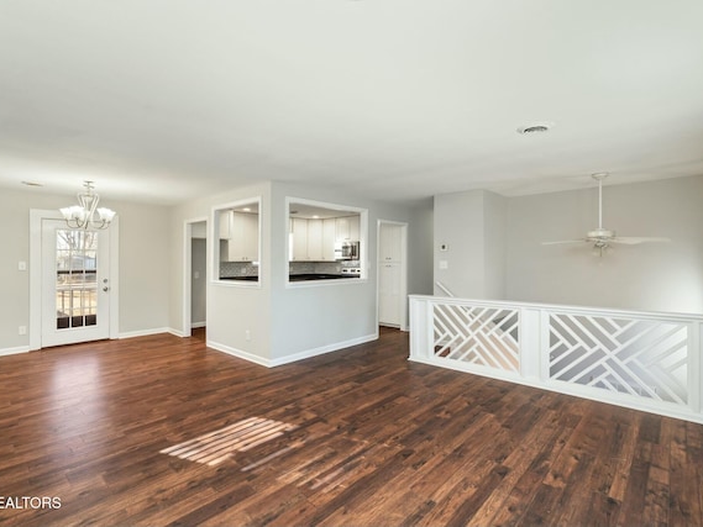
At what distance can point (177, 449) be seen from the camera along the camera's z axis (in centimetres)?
263

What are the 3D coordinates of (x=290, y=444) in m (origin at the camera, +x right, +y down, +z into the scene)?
(-0.45, 1.35, 2.72)

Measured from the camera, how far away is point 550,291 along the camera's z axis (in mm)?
5775

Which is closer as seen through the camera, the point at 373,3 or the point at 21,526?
the point at 373,3

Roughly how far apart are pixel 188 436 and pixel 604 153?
4493mm

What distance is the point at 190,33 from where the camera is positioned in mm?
1652

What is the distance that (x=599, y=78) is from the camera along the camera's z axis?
6.93 feet

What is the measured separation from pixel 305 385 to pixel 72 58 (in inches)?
132

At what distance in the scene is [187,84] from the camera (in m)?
2.12

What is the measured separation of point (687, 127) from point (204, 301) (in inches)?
295

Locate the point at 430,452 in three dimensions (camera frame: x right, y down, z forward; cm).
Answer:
(56, 135, 263)

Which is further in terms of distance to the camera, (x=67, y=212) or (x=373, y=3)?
(x=67, y=212)

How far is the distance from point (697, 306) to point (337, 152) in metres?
4.82

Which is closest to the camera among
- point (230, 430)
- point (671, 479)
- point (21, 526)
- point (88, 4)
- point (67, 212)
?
point (88, 4)

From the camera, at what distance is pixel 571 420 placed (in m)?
3.19

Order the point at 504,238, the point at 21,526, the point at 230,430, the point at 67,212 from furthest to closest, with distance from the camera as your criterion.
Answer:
1. the point at 504,238
2. the point at 67,212
3. the point at 230,430
4. the point at 21,526

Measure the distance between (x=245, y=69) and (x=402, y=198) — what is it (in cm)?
436

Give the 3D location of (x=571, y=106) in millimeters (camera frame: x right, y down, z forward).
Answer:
(1471, -1051, 2493)

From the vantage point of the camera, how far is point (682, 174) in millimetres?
4574

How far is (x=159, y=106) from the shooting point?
2417mm

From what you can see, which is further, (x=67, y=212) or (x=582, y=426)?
(x=67, y=212)

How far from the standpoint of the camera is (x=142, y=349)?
5557 mm

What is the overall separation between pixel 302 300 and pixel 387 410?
2.15 meters
